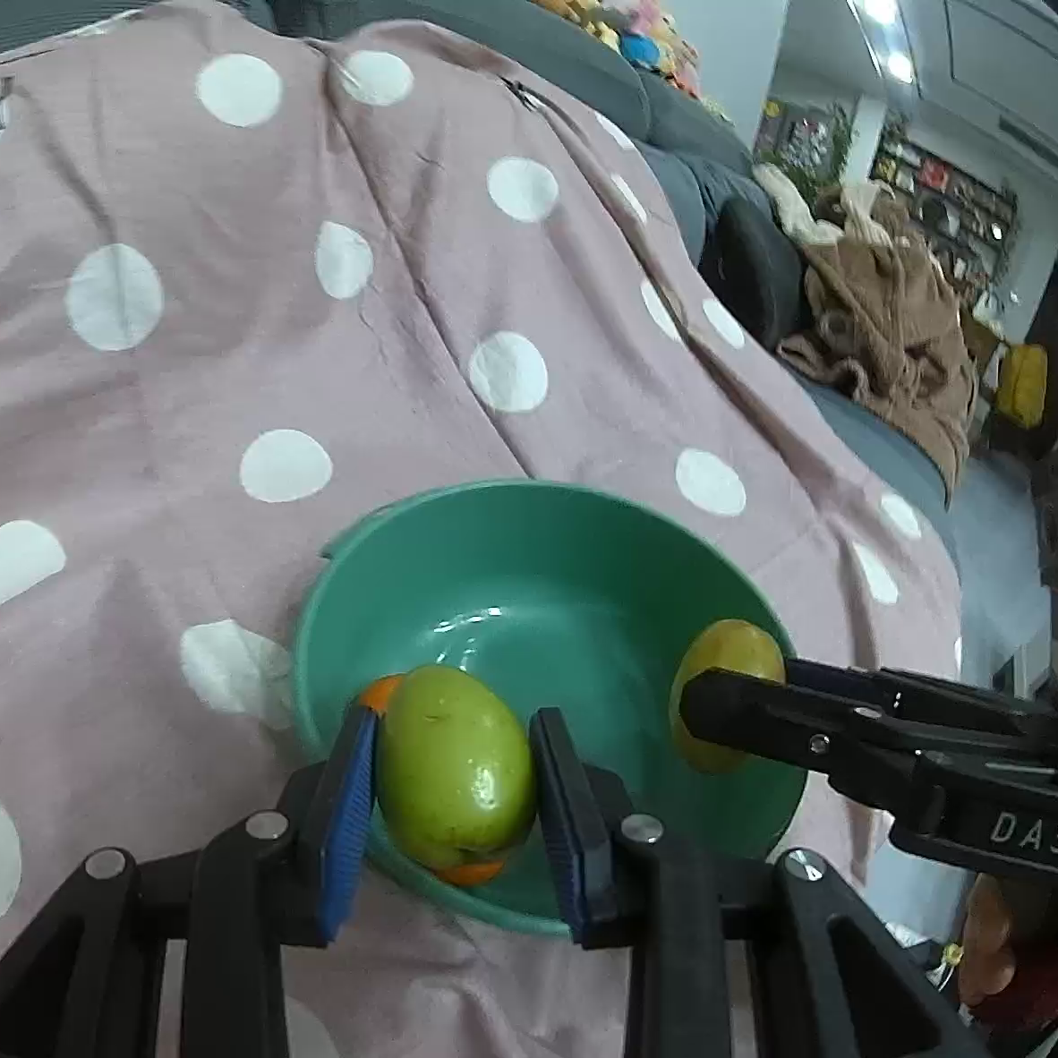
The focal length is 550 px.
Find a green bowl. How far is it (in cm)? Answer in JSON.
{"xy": [566, 595], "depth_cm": 29.8}
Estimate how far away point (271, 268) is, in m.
0.341
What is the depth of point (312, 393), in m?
0.396
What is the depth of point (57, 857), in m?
0.179
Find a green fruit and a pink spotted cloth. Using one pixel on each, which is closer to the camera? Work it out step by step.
Green fruit: pixel (456, 789), depth ≈ 9.4 cm
Pink spotted cloth: pixel (153, 301), depth ≈ 28.0 cm
Depths: 9.4 < 28.0
Answer: green fruit
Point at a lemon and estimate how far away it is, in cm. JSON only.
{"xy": [729, 644], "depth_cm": 14.0}
